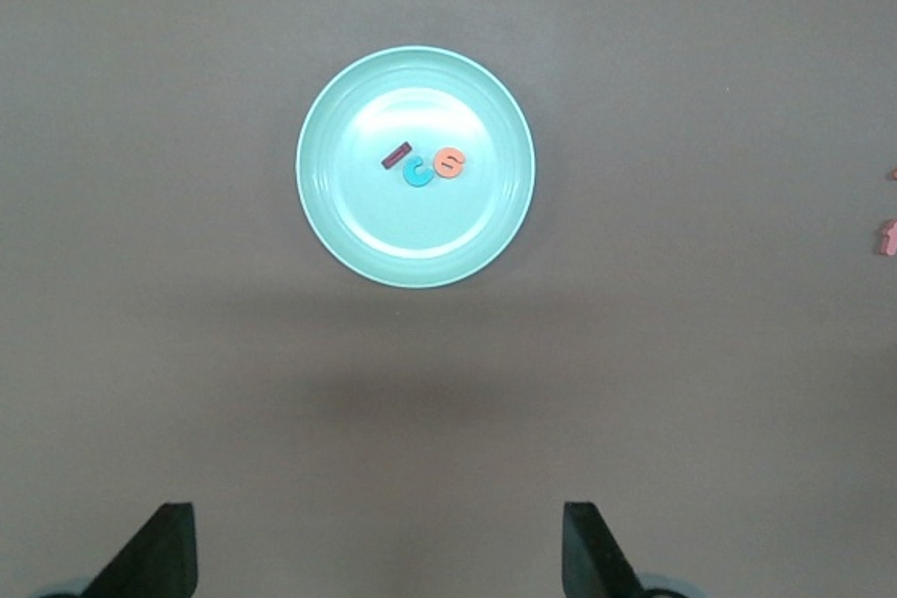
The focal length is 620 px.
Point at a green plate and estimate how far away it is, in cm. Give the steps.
Pixel: (336, 226)
Opposite edges: (415, 47), (415, 287)
Size in pixels = 287 - 47 = 240 px
Actual size ≈ 19.6 cm
Depth = focal length * actual size / size in pixels = 620 * 19.6 / 240 = 50.6 cm
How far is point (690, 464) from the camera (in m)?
0.586
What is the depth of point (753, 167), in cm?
53.7
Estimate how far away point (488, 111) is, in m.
0.516
